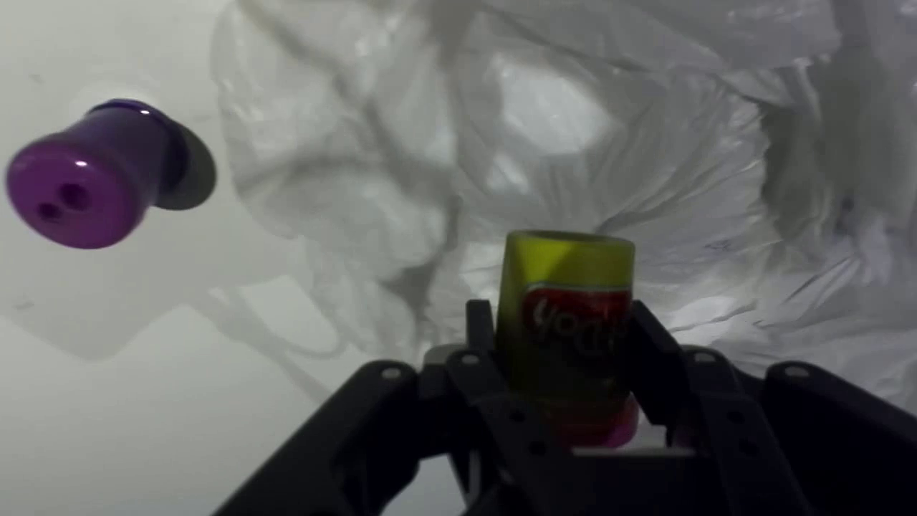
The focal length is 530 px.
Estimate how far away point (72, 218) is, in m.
0.200
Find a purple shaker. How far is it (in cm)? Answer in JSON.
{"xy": [103, 169], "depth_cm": 19.5}
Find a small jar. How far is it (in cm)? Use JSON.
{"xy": [566, 322], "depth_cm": 14.9}
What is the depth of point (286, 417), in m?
0.357
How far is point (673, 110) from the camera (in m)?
0.245
